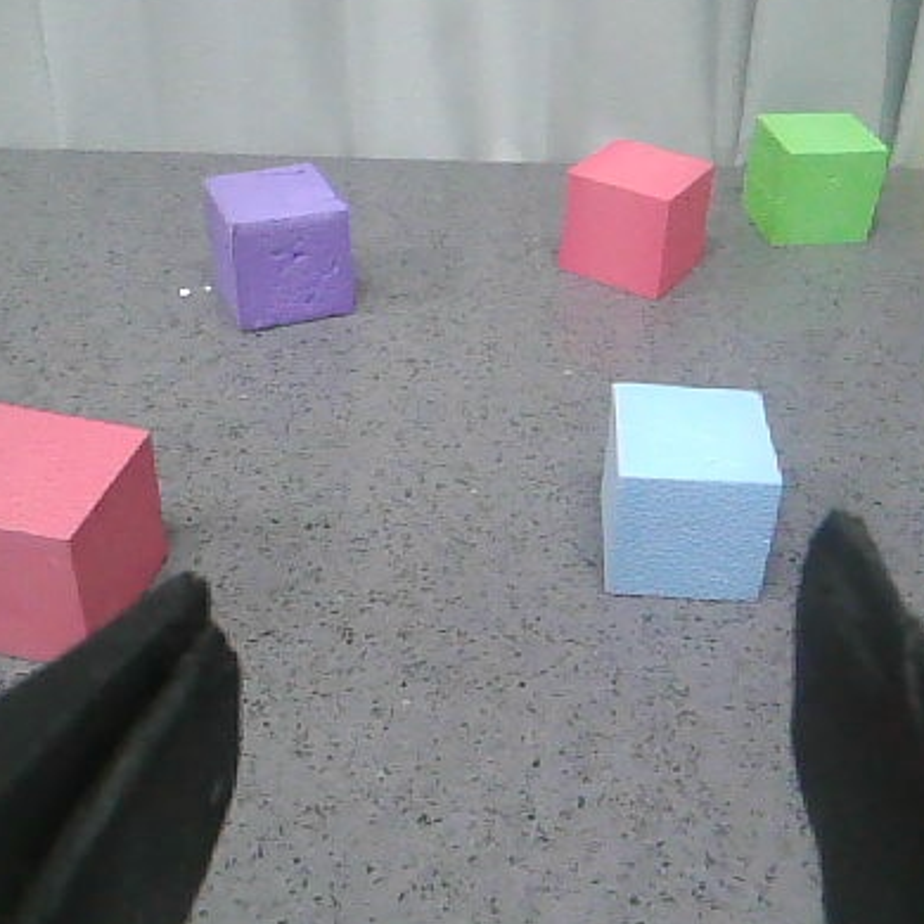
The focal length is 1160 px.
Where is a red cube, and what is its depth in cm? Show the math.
Pixel: (31, 529)
Endpoints: (8, 653), (50, 412)
Span in pixels = √((50 − 8)² + (653 − 412)²) = 245 px
True span ≈ 8.3 cm
Distance = focal length × true span ÷ span in pixels = 1160 × 8.3 ÷ 245 = 39.3 cm
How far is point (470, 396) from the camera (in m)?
0.549
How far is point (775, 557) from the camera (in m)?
0.471
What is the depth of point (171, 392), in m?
0.539
